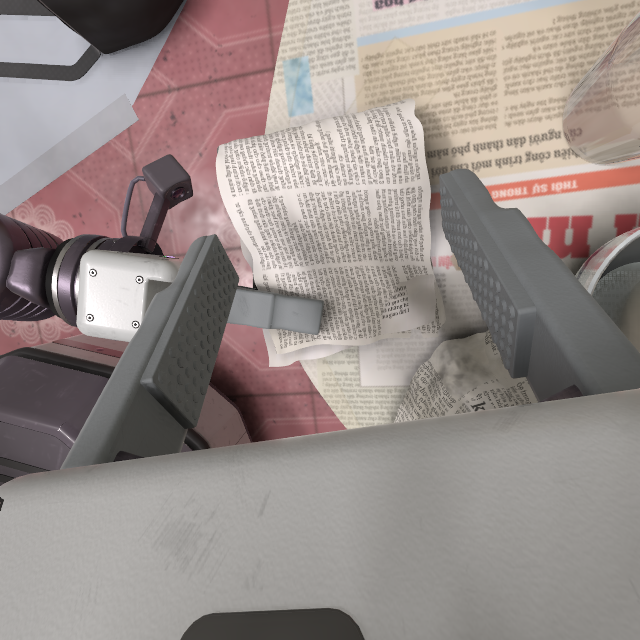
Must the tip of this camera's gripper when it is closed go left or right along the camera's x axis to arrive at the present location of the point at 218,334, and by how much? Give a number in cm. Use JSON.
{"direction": "left", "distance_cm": 3.7}

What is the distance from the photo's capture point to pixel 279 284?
25.2 centimetres

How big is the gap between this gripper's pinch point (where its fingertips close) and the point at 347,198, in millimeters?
86

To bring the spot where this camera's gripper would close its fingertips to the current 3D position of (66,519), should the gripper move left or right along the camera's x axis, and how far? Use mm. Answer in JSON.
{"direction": "left", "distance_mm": 38}

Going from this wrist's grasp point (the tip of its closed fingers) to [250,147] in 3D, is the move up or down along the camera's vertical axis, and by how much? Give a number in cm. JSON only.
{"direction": "up", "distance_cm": 6.3}

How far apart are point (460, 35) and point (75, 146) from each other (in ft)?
2.09

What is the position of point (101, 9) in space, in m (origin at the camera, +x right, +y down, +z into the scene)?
(-0.285, -0.405, 0.485)

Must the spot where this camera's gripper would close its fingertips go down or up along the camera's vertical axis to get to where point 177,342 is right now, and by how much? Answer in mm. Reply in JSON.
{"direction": "down", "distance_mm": 42}

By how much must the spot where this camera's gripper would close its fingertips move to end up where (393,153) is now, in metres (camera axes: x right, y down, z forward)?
(0.037, -0.056, 0.064)

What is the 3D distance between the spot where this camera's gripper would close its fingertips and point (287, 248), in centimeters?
10.2

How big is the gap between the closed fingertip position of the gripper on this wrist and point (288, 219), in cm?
9.0

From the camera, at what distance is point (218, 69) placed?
1.834 ft

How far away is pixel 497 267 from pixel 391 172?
145mm

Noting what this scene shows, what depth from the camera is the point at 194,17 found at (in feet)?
1.81

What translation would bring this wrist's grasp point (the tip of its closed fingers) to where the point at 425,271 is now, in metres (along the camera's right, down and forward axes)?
(0.067, 0.003, 0.107)

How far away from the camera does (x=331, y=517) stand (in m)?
0.04

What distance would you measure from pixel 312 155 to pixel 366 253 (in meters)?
0.07

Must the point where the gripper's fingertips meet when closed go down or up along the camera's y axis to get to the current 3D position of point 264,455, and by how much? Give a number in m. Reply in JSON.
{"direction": "down", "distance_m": 0.054}

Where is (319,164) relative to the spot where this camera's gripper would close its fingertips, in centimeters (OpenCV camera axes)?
(-0.4, -5.2, 6.8)

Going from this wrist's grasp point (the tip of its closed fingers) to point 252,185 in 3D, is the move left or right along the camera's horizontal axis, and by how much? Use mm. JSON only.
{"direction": "left", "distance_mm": 43}
